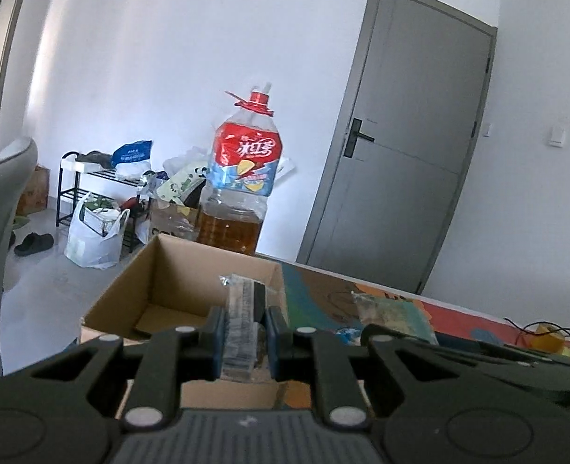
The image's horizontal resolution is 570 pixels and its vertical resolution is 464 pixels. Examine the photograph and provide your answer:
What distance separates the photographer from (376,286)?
70.4 cm

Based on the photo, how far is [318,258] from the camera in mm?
2183

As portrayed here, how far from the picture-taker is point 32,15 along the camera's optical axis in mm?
1685

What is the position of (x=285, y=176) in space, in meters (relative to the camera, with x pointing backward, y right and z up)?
(-2.041, 0.008, 0.325)

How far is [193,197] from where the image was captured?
1801 millimetres

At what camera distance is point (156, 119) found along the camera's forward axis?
197.5 cm

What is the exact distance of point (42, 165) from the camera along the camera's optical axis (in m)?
2.102

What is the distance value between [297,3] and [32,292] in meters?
2.142

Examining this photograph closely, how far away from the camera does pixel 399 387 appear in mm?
71

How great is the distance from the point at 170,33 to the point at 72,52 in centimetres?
76.4

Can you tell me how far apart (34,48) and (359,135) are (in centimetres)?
242.7

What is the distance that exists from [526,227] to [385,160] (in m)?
0.946

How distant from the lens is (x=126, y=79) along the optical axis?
1905 mm

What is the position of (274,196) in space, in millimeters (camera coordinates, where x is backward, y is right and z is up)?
(-2080, -61, 210)

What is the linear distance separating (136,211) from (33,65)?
1.506 metres

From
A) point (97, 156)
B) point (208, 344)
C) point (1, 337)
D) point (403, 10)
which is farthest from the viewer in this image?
point (97, 156)

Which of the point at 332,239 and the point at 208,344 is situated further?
the point at 332,239

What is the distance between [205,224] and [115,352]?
19.07 inches

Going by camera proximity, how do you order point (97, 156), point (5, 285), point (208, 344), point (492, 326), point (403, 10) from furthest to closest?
point (97, 156) > point (403, 10) > point (5, 285) > point (492, 326) > point (208, 344)

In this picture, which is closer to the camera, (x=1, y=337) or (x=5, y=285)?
(x=1, y=337)

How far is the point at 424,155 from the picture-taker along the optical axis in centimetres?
195.5

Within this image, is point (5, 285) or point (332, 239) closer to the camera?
point (5, 285)

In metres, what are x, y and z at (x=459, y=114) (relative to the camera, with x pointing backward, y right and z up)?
(-1.863, 1.091, 0.710)
